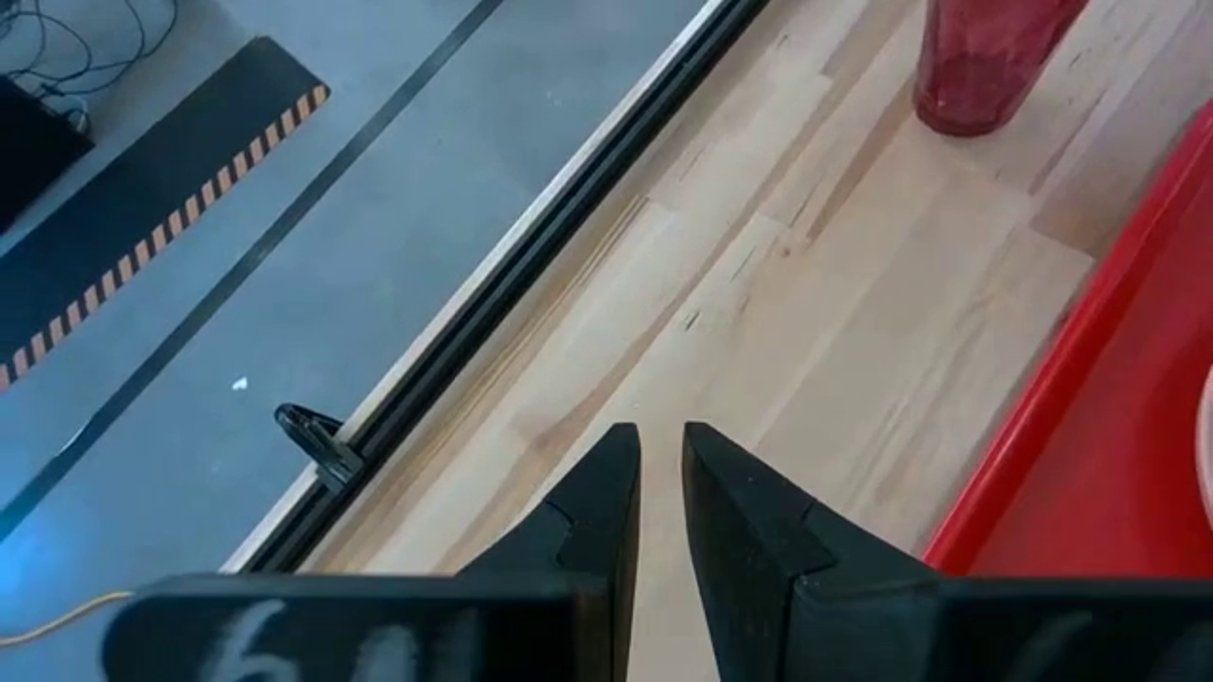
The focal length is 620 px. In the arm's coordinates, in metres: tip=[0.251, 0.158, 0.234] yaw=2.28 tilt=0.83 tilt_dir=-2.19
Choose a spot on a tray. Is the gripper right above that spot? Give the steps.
Tray: pixel (1081, 504)
Spot straight below the gripper: (748, 576)
Gap right in the image ≈ 0.163 m
Gap up in the image ≈ 0.029 m
Image right, in the arm's axes = (cos(yaw), sin(yaw)) = (cos(2.28), sin(2.28)) = (-0.651, 0.759)
Image up, in the arm's axes = (-sin(yaw), cos(yaw)) = (-0.759, -0.651)
Move = gap right · image right + gap up · image up = 0.163 · (-0.651, 0.759) + 0.029 · (-0.759, -0.651) = (-0.128, 0.105) m
New position = tip + move = (0.251, 0.158) + (-0.128, 0.105) = (0.123, 0.263) m
Distance to move = √((-0.128)² + 0.105²) = 0.166 m
Lined up (within 0.02 m)? 0.166 ≥ 0.02, so no
